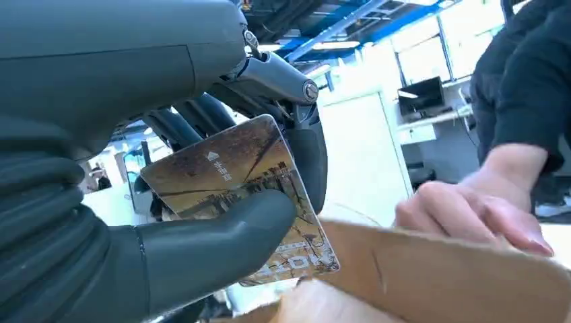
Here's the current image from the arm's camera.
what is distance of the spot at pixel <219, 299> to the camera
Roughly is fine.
31 centimetres
